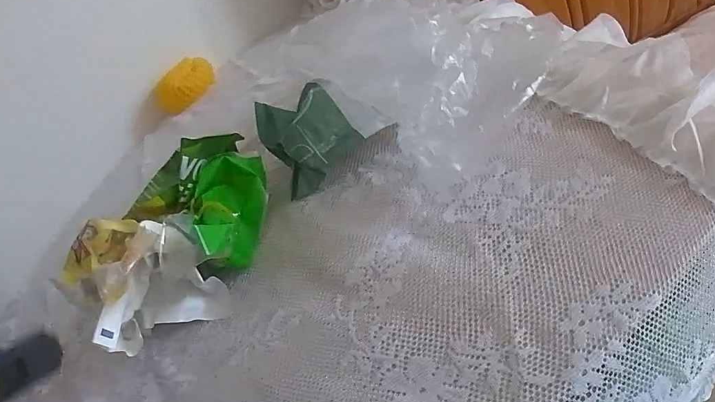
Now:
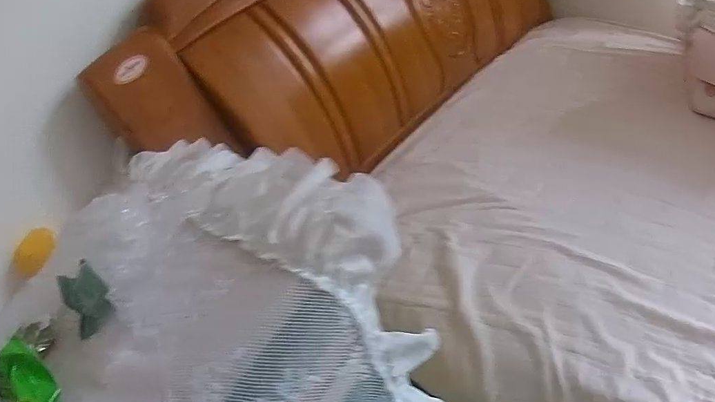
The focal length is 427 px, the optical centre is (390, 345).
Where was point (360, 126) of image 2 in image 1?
hidden
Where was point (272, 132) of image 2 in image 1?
hidden
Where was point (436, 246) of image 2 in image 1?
hidden
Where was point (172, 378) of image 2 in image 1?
[522, 309]
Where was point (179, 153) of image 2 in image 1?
out of view
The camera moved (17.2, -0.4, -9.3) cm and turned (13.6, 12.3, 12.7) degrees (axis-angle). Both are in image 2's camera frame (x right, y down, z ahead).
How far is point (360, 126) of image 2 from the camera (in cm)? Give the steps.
Match in image 1: hidden, so can't triangulate
Depth ≈ 78.2 cm
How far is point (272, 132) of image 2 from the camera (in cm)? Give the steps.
Match in image 1: hidden, so can't triangulate
Depth ≈ 64.1 cm
